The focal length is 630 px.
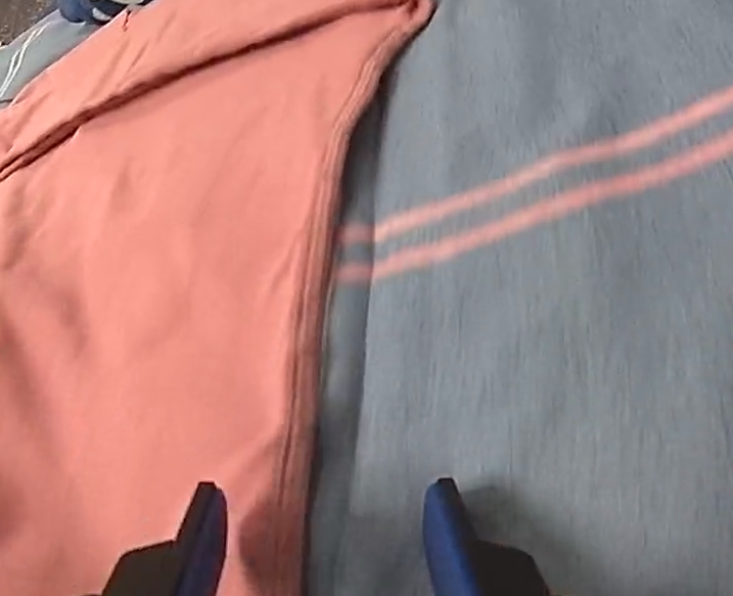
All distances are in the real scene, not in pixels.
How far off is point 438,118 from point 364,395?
95 millimetres

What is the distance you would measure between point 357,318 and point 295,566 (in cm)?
6.2

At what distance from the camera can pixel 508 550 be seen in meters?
0.092

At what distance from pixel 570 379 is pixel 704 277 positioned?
36 millimetres

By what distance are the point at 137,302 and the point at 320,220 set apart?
0.236 feet

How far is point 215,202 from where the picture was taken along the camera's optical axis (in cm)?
21.6

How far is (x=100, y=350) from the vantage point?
0.197m

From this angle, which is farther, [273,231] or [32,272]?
[32,272]

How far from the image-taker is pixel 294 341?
15.8 cm

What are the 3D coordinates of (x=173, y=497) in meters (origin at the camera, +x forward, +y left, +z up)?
(0.144, 0.048, -0.049)

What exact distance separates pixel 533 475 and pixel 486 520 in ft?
0.040

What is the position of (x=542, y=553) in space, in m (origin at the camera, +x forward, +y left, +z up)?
(0.103, -0.032, -0.045)

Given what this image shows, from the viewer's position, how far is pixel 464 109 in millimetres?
183

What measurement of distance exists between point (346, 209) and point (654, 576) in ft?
0.432

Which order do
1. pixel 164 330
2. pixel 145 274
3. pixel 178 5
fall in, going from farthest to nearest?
pixel 178 5 → pixel 145 274 → pixel 164 330

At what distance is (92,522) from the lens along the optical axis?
0.497 ft

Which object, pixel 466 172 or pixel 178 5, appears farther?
pixel 178 5

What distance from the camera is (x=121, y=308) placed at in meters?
0.206

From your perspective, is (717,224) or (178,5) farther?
(178,5)

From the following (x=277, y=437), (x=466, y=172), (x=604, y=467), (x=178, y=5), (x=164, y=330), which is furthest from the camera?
(x=178, y=5)

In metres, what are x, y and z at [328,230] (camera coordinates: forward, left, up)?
(0.180, 0.011, 0.020)

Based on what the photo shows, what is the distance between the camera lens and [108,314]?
0.679 ft

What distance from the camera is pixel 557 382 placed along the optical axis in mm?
119
